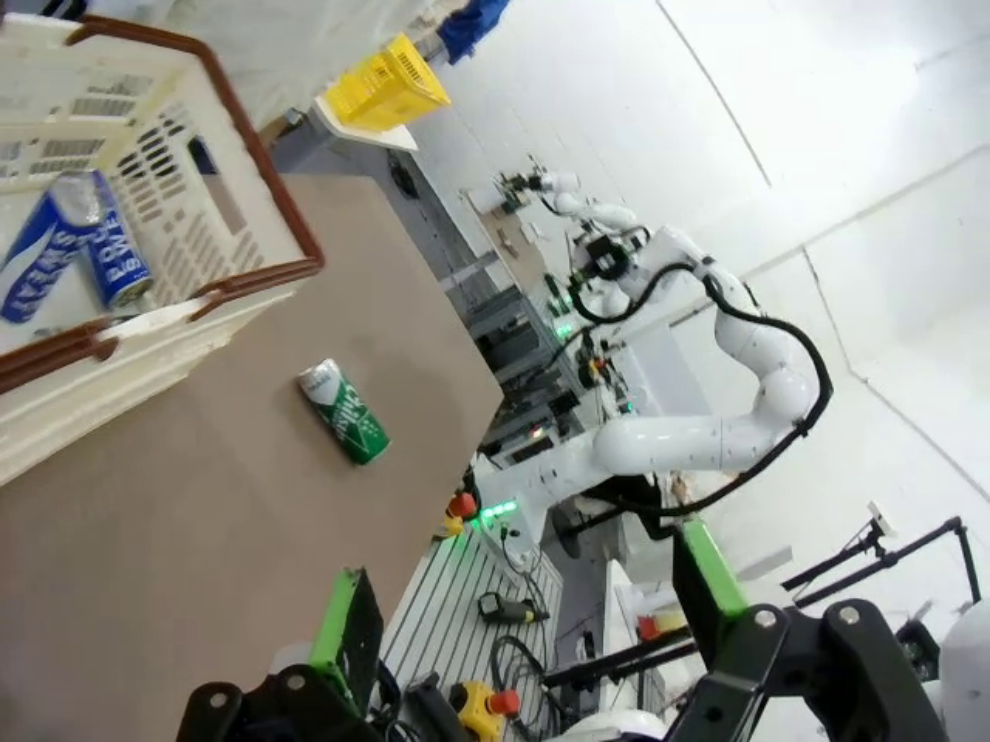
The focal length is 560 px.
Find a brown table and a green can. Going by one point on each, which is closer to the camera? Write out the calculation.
Brown table: pixel (187, 541), depth: about 41.7 cm
Green can: pixel (344, 411), depth: about 65.2 cm
Compare the depths: 41.7 < 65.2
Closer: brown table
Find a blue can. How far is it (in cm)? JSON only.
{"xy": [70, 238], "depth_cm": 29.7}
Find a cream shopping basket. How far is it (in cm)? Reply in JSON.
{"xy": [203, 186], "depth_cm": 42.2}
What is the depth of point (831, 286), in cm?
390.9
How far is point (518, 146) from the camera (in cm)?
441.6
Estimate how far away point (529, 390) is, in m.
3.19
